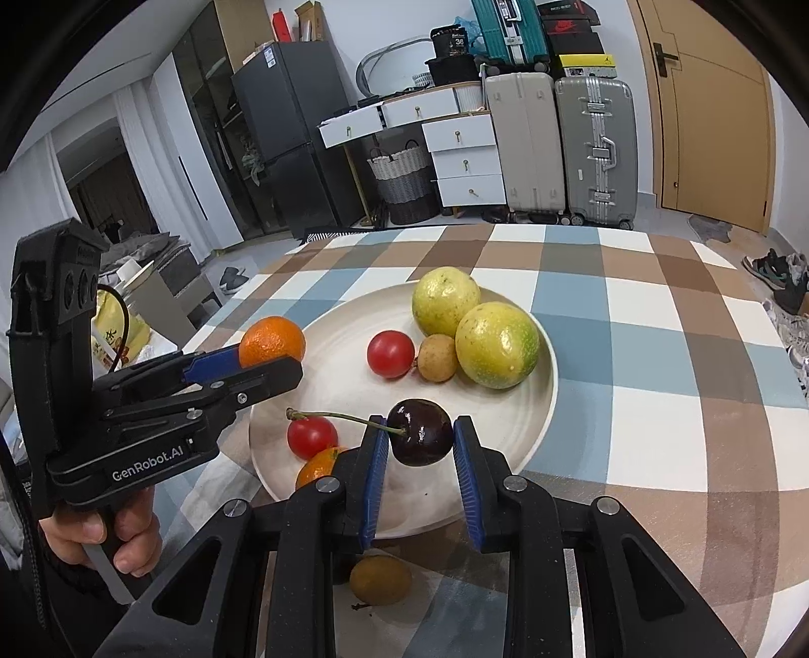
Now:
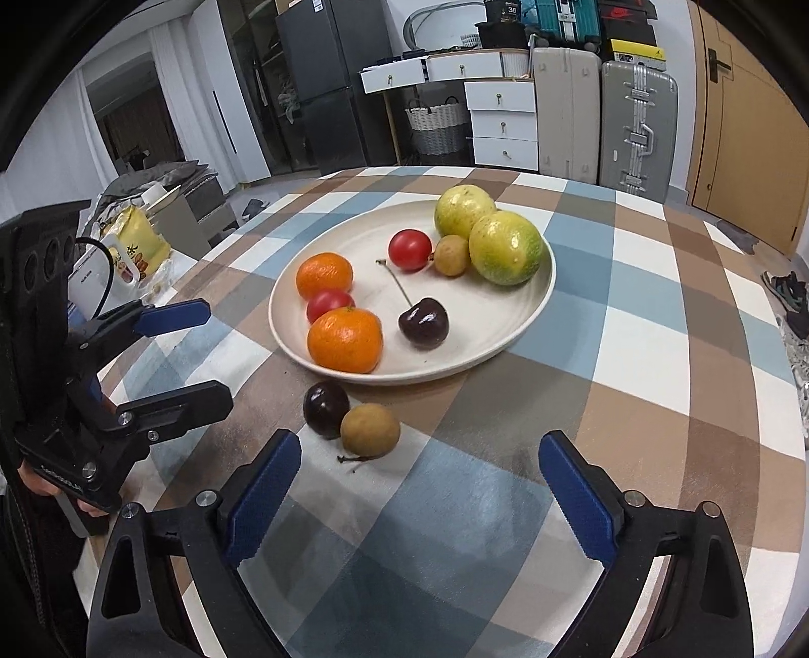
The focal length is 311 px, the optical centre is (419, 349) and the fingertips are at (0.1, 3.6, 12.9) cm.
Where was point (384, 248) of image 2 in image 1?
[361, 352]
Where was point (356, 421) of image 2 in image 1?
[364, 582]
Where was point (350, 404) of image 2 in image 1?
[355, 556]
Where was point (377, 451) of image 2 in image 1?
[390, 602]
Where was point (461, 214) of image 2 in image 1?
[442, 309]
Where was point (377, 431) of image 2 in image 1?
[387, 588]
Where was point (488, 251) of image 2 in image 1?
[479, 360]
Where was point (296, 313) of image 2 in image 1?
[277, 439]
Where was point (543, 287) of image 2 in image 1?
[545, 386]
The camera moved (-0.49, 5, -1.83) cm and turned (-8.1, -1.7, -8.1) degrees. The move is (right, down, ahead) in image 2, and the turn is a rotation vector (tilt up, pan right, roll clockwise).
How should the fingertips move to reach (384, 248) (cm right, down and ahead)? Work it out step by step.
In image 1: (361, 352)
Lens distortion: too large to triangulate
Estimated depth ~ 28.0 cm
Right of the camera ~ -3.4 cm
Down from the camera ~ -9.5 cm
From the fingertips = (right, down, depth) - fingertips = (-3.4, -9.5, 28.0) - (0.1, 3.6, 12.9) = (-3.5, -13.1, 15.1) cm
Is that point where the fingertips would close? no
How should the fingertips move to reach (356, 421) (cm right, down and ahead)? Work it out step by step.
In image 1: (364, 582)
Lens distortion: too large to triangulate
Estimated depth ~ 14.6 cm
Right of the camera ~ -3.1 cm
Down from the camera ~ 3.5 cm
From the fingertips = (right, down, depth) - fingertips = (-3.1, 3.5, 14.6) - (0.1, 3.6, 12.9) = (-3.2, -0.1, 1.7) cm
Is that point where the fingertips would close? no
